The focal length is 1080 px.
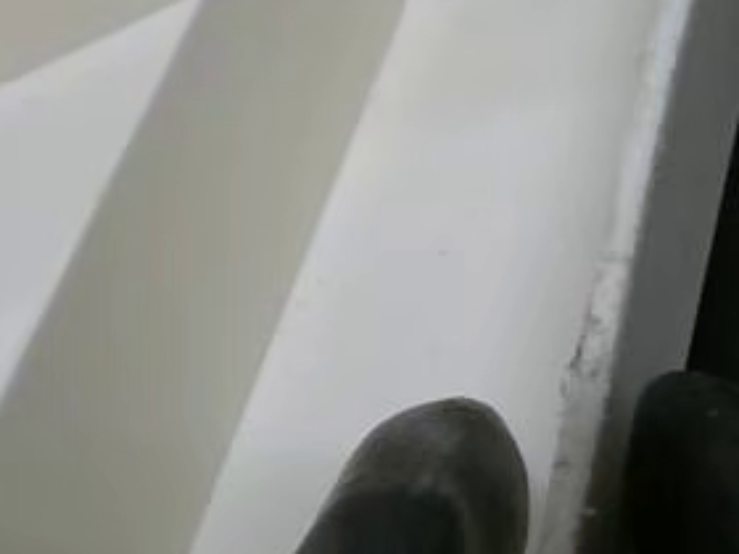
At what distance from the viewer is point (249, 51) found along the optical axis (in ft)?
0.517

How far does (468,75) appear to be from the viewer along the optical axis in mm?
168

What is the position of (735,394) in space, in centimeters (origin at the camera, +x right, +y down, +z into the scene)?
(3.0, 0.9, 8.4)

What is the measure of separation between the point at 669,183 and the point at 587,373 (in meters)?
0.022

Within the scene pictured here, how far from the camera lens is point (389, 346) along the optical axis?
0.479ft

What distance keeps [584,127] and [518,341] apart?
0.034 meters

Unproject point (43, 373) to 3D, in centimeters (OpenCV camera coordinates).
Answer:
(-4.1, 1.2, 13.8)

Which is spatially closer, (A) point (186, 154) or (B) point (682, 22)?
(B) point (682, 22)

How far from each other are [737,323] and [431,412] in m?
0.047

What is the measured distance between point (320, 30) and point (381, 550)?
113 mm

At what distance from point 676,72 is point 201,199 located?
7.2 cm

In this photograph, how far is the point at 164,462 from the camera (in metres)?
0.139

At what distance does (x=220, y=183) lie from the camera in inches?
5.98

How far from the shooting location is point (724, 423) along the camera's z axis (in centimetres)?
7.9

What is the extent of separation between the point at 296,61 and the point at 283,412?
0.052m

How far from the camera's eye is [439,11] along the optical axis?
17.9cm

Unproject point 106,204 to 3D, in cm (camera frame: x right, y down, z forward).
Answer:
(-3.9, -1.1, 16.7)

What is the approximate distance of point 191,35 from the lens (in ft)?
0.509

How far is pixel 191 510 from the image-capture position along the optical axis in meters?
0.139
